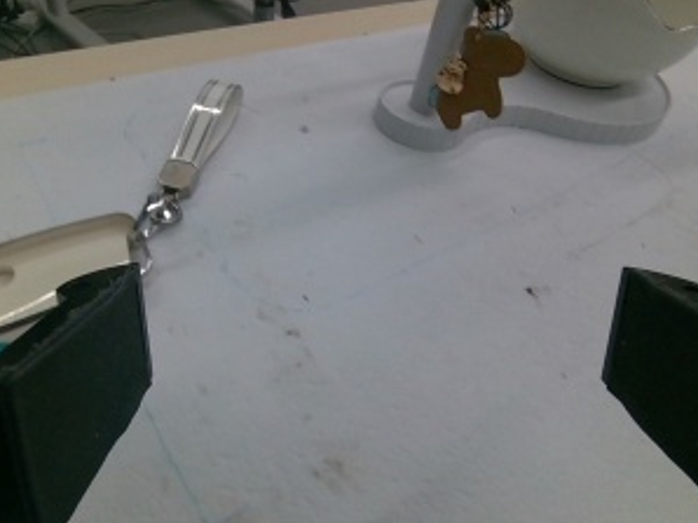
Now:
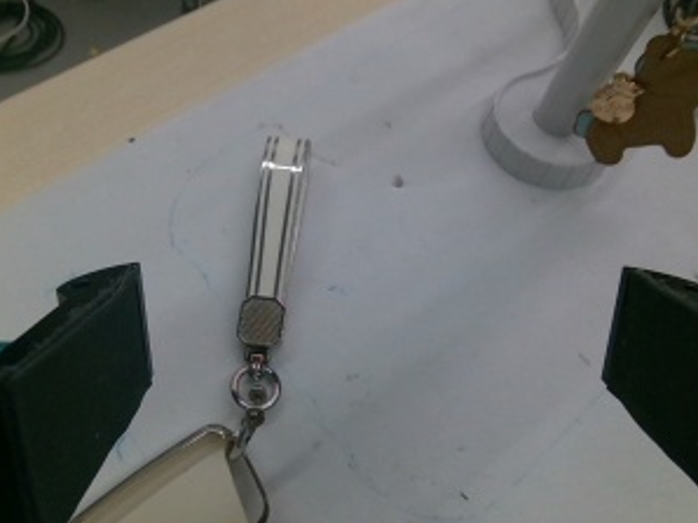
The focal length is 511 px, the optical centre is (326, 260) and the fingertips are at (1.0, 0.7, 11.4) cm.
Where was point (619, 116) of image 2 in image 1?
[455, 87]
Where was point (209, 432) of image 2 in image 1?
[120, 214]
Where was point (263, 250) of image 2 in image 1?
[189, 137]
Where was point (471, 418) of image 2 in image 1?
[324, 258]
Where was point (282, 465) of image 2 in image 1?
[170, 261]
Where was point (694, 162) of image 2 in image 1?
[524, 152]
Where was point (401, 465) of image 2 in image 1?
[262, 275]
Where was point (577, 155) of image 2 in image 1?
[434, 124]
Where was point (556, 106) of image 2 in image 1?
[420, 90]
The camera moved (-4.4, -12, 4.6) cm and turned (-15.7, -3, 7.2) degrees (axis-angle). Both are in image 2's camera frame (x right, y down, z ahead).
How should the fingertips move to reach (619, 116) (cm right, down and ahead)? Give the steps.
Match in image 1: (455, 87)
Lens distortion: small
Corrected for the turn = (455, 87) rotated by (15.7, 3, -7.2) degrees = (470, -114)
Shift in y = -114 - 116 = -230 px
Pixels from centre = -114 - 260 = -374 px
Depth = (focal length × move down - pixels from centre × move ahead) / shift = (511 × (-12) - (-374) × 4.6) / (-230) = (-6132 - (-1720.4)) / (-230) = -4411.6 / (-230) = 19.2 cm
Right of the camera = (x - centre x) × depth / focal length = (619 - 326) × 19.2 / 511 = 11.0 cm
Down from the camera = (y - centre y) × depth / focal length = (116 - 260) × 19.2 / 511 = -5.4 cm
From the fingertips = (right, down, depth) - fingertips = (11.0, -5.4, 19.2) - (1.0, 0.7, 11.4) = (10.0, -6.1, 7.8) cm
Between the fingers? no
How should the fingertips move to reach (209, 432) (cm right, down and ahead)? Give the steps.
Match in image 1: (120, 214)
Lens distortion: small
Corrected for the turn = (120, 214) rotated by (15.7, 3, -7.2) degrees = (127, 95)
Shift in y = 95 - 432 = -337 px
Pixels from centre = 95 - 260 = -165 px
Depth = (focal length × move down - pixels from centre × move ahead) / shift = (511 × (-12) - (-165) × 4.6) / (-337) = (-6132 - (-759)) / (-337) = -5373 / (-337) = 15.9 cm
Right of the camera = (x - centre x) × depth / focal length = (209 - 326) × 15.9 / 511 = -3.6 cm
Down from the camera = (y - centre y) × depth / focal length = (432 - 260) × 15.9 / 511 = 5.4 cm
From the fingertips = (right, down, depth) - fingertips = (-3.6, 5.4, 15.9) - (1.0, 0.7, 11.4) = (-4.6, 4.7, 4.5) cm
Between the fingers? no
